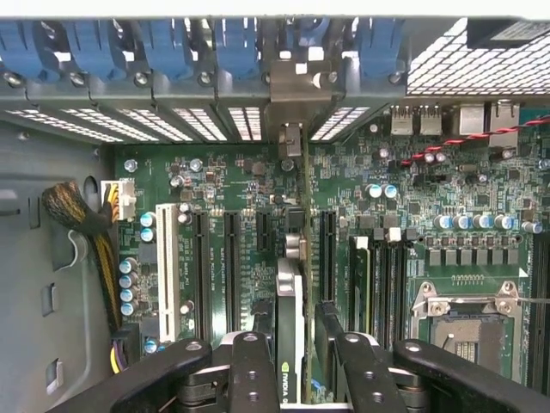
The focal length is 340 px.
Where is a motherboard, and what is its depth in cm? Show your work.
Position in the image: (421, 247)
Edge pixels: (119, 224), (532, 255)
Size in the image = √((532 − 119)² + (255 − 224)²) = 414 px
Physical size ≈ 27.7 cm
Depth = focal length × physical size ÷ size in the image = 340 × 27.7 ÷ 414 = 22.7 cm
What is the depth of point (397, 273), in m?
0.22
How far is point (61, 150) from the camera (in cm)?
17.2
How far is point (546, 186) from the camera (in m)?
0.22
